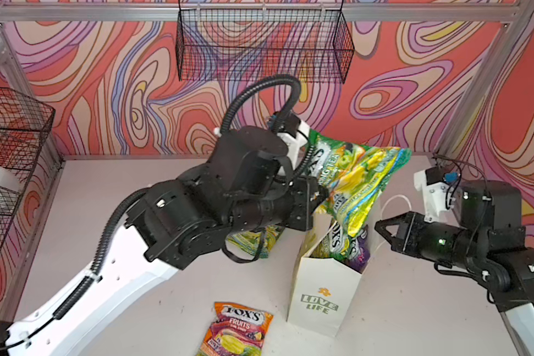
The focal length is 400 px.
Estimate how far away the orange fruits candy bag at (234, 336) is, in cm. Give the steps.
Physical span ≈ 12.6 cm
Edge pixels: (206, 328), (263, 345)
Span in the image = √((263 − 206)² + (345 − 328)²) = 59 px
Depth = focal length × physical span / span in the image = 400 × 12.6 / 59 = 85.4 cm
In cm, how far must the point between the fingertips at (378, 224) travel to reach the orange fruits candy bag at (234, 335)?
37.7
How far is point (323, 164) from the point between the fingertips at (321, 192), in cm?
4.4
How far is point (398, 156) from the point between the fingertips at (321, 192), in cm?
11.7
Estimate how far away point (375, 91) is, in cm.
112.5
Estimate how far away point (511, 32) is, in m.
0.953
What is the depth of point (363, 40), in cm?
100.9
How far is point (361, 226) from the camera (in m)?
0.525
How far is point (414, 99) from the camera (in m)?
1.140
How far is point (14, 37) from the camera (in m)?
0.979
